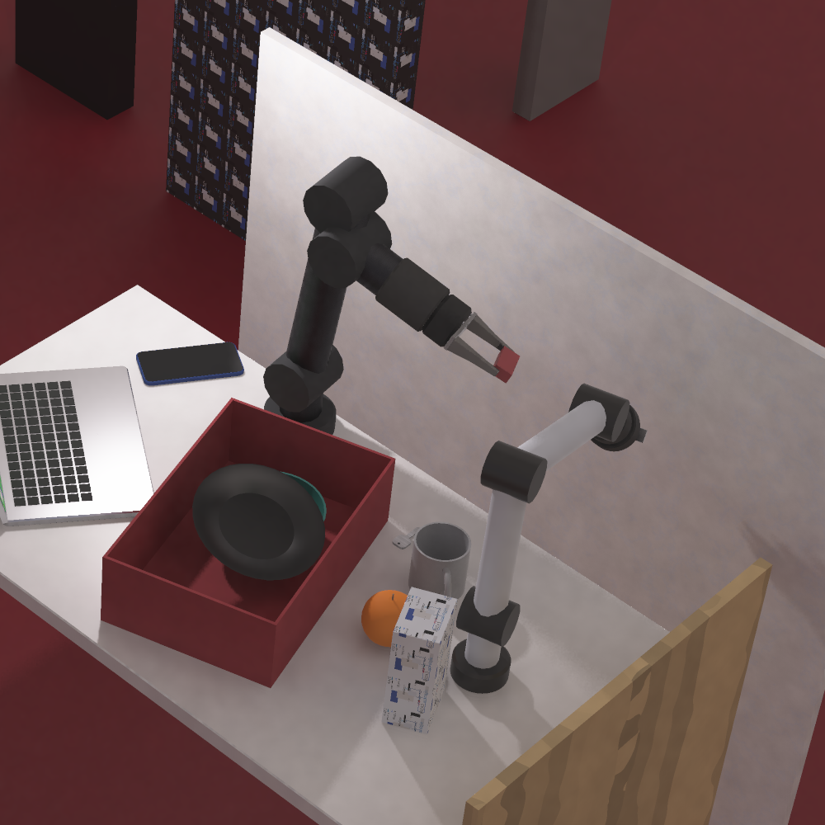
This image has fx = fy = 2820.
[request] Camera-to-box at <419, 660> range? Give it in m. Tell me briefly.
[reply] Close to 3.7 m.
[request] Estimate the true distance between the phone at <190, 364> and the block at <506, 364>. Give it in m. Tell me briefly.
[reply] Best guess: 0.6 m.
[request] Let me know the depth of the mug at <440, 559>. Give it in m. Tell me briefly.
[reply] 4.0 m or so.
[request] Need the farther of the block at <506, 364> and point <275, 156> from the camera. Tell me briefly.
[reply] Point <275, 156> is deeper.
